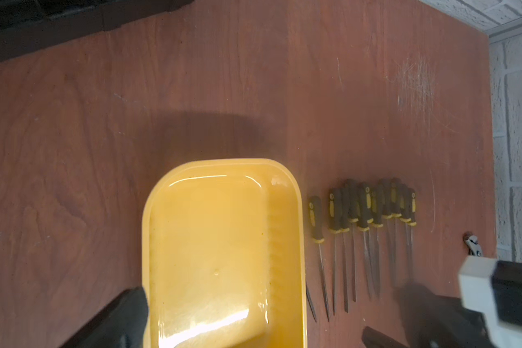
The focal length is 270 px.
What is the current distance between the fingertips and the shallow yellow plastic storage box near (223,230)?
[A] 24.9 cm
[B] 47.4 cm
A

